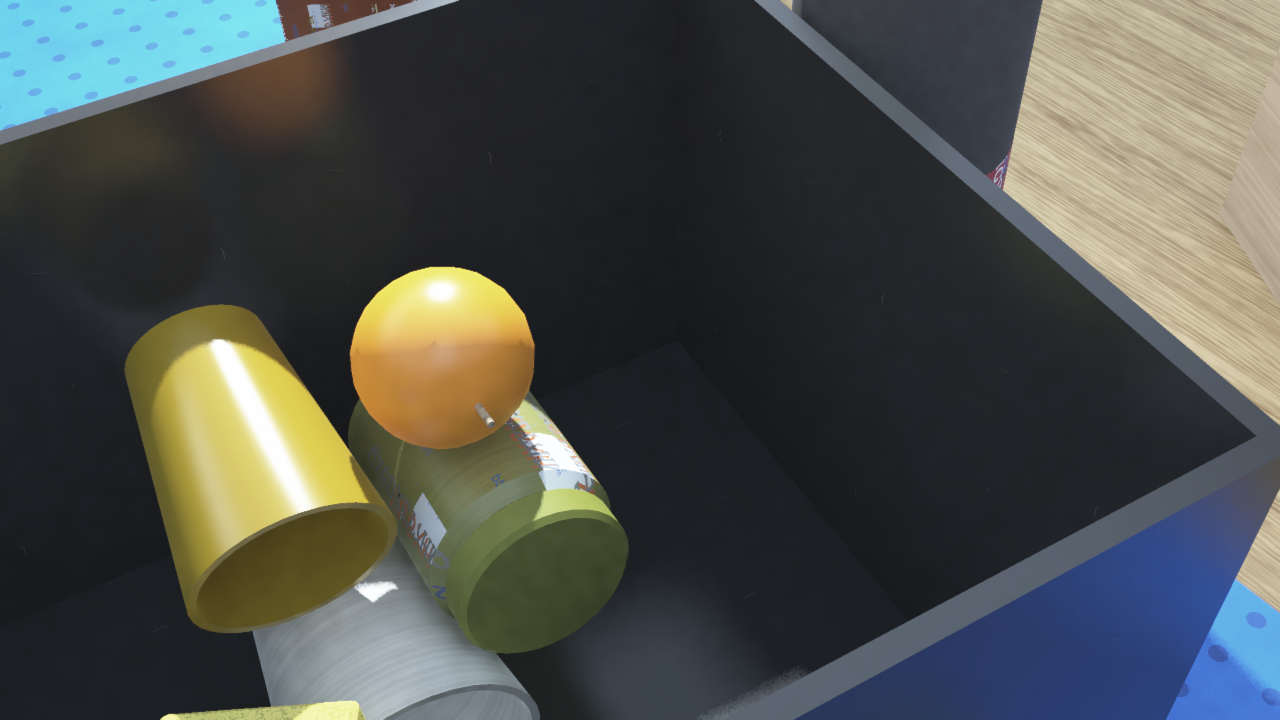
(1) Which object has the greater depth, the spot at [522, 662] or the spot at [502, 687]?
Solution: spot at [522, 662]
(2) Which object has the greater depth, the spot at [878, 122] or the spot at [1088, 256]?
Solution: spot at [1088, 256]
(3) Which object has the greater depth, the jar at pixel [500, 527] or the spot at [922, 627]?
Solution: jar at pixel [500, 527]
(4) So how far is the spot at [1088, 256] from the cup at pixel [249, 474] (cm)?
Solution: 171.0
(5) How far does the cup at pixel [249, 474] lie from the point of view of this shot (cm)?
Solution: 43.7
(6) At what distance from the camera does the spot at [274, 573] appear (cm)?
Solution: 48.7
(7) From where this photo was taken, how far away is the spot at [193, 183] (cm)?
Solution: 49.0
